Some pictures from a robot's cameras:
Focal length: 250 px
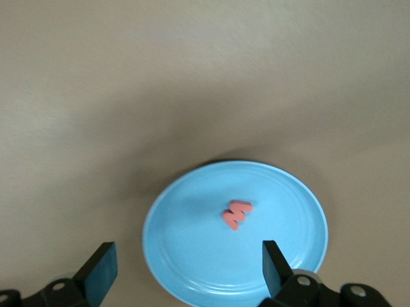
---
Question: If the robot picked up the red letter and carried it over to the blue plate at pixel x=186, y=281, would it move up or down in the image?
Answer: Down.

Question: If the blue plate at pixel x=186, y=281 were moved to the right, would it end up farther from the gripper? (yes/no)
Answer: No.

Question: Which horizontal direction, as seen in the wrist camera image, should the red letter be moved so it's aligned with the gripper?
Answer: Left.

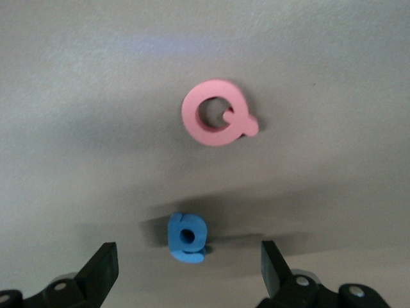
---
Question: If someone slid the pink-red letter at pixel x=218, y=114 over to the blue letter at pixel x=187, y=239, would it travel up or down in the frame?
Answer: Down.

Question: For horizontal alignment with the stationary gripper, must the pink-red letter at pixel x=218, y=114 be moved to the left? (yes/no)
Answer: Yes.

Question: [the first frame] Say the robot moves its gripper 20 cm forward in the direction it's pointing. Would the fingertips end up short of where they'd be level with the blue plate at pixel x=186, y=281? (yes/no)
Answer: No.

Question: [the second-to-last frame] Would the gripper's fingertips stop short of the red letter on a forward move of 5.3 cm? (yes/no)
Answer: Yes.

